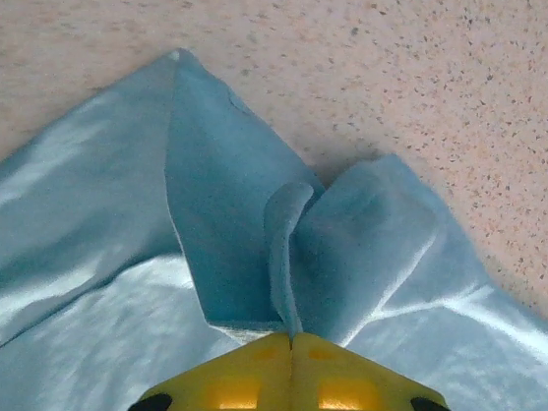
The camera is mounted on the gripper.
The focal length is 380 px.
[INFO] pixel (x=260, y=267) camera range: 176 millimetres.
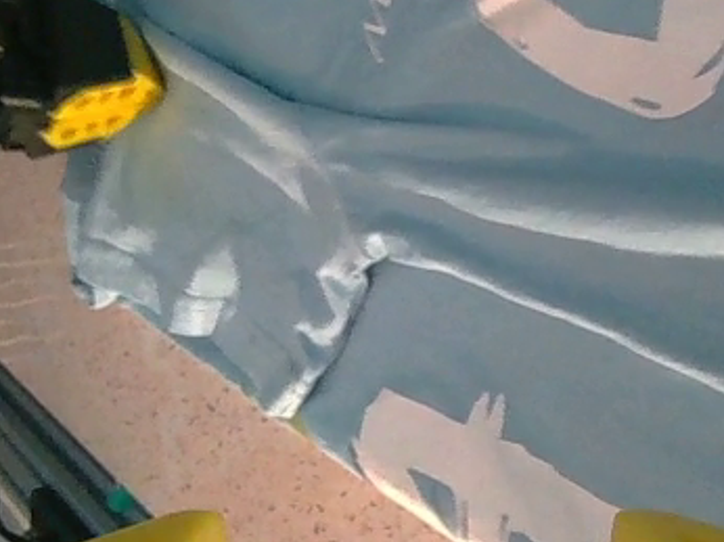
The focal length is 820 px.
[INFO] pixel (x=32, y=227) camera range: 548 millimetres.
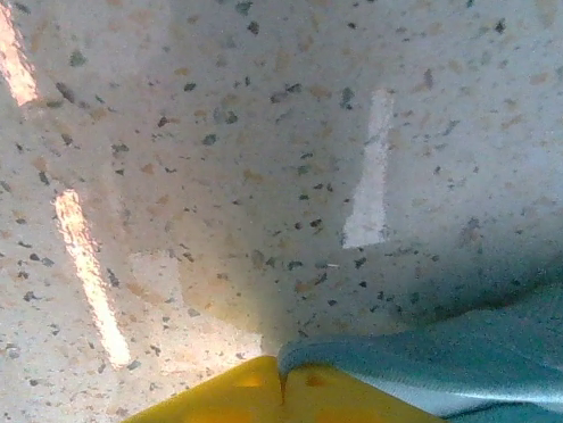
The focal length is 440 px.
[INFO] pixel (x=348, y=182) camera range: 84 millimetres.
